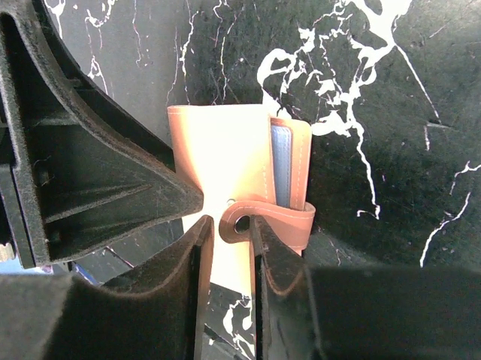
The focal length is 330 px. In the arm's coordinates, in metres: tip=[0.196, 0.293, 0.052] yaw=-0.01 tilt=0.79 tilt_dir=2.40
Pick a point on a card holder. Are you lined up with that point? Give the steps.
Card holder: at (240, 148)
Spot straight below the gripper: (244, 212)
Gap right in the image ≈ -0.007 m
Gap up in the image ≈ 0.029 m
Image right, in the arm's axes = (cos(yaw), sin(yaw)) = (cos(-0.01), sin(-0.01)) = (1.000, -0.010)
Image up, in the arm's axes = (-sin(yaw), cos(yaw)) = (0.010, 1.000)
Move = gap right × image right + gap up × image up = -0.007 × (1.000, -0.010) + 0.029 × (0.010, 1.000) = (-0.007, 0.029) m
Goal = tip + move = (0.196, 0.293) + (-0.007, 0.029) = (0.189, 0.322) m
Length of the move = √((-0.007)² + 0.029²) = 0.030 m
Lined up (within 0.02 m)? 0.030 ≥ 0.02, so no
